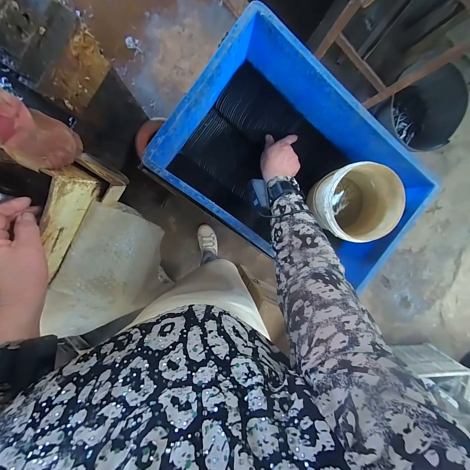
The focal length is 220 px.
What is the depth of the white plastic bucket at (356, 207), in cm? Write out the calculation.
Endpoints: (306, 202), (405, 202)
Real size ~ 22.1 cm
Size in pixels = 405 - 306 = 99 px
Distance = focal length * real size / size in pixels = 220 * 22.1 / 99 = 49.1 cm
